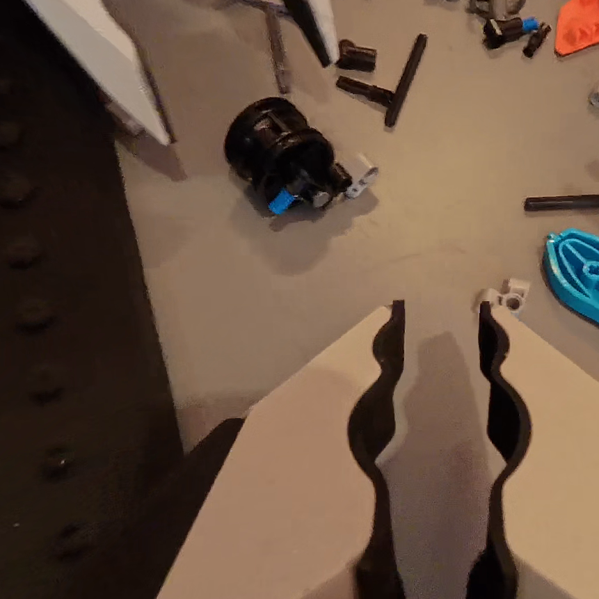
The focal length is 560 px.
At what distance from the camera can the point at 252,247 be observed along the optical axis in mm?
209

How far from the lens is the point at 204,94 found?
0.793 feet

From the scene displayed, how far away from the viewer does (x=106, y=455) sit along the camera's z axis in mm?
163

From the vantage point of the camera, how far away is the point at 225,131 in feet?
0.762

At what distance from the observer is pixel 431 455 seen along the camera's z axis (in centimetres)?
16.6

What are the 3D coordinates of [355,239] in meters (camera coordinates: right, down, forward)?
(0.022, -0.020, 0.204)

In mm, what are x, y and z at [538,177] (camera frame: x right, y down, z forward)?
(92, -47, 205)

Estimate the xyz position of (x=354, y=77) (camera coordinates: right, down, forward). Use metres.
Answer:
(0.026, -0.087, 0.237)

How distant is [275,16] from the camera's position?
0.252 metres

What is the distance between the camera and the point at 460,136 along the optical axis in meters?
0.218

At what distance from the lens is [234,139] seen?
0.652ft

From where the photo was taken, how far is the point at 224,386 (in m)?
0.188
